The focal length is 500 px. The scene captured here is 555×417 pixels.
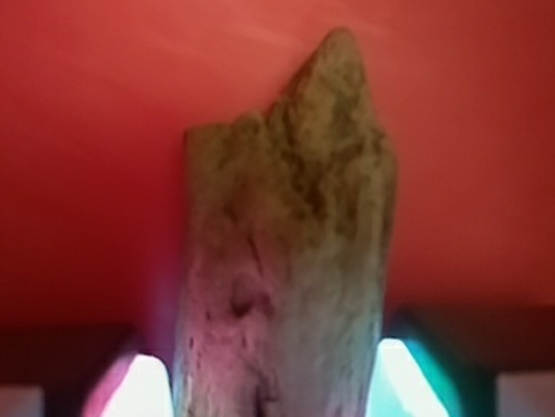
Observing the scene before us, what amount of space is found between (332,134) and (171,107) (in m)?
0.021

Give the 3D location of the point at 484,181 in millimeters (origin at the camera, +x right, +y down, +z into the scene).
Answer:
(30, -4, 73)

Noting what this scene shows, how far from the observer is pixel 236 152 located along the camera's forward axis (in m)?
0.063

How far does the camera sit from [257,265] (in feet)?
0.211

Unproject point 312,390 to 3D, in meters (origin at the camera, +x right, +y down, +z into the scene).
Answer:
(0.005, 0.024, 0.067)

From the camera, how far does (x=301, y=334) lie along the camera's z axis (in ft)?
0.216

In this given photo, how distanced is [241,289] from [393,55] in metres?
0.037

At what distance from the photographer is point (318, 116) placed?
63 millimetres

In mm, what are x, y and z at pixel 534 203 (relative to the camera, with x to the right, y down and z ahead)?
(38, -1, 75)

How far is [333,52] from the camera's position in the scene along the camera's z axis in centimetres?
6.4

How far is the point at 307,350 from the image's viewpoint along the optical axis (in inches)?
2.62

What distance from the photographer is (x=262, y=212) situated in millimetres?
63

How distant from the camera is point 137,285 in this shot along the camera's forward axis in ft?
0.218

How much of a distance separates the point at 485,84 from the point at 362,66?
1.8 cm

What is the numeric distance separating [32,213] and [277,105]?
34 millimetres

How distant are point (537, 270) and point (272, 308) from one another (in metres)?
0.042

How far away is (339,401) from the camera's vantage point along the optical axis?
6.9cm

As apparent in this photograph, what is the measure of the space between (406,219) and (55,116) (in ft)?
0.161
